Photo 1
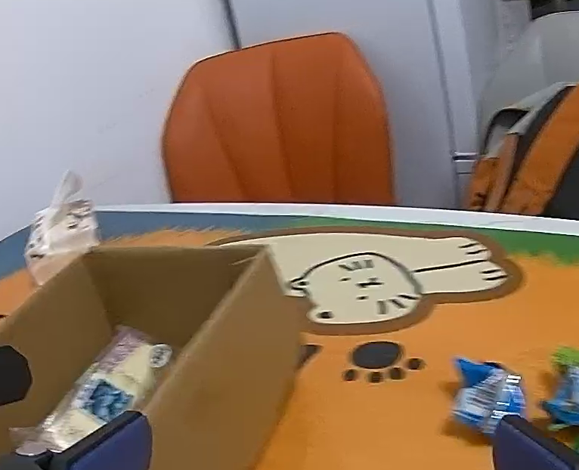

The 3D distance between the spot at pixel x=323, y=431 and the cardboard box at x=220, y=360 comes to 0.093 metres.
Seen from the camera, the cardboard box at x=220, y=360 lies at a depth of 0.267 metres.
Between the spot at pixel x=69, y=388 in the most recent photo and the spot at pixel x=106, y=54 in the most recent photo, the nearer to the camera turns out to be the spot at pixel x=69, y=388 in the most recent photo.
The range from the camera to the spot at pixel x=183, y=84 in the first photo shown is 1.177 metres.
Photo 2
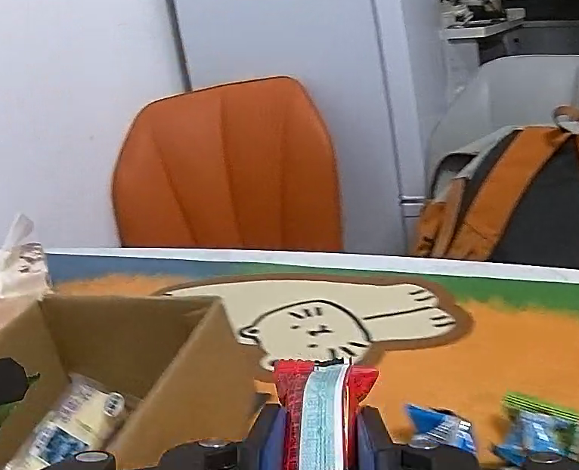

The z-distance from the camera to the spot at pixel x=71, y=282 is 0.686 metres.
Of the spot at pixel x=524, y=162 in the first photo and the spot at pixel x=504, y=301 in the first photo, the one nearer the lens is the spot at pixel x=504, y=301 in the first photo.
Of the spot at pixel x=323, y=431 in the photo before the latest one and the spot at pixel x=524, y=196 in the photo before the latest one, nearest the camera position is the spot at pixel x=323, y=431 in the photo before the latest one.
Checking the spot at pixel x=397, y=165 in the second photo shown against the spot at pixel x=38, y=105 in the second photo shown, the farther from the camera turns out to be the spot at pixel x=397, y=165 in the second photo shown.
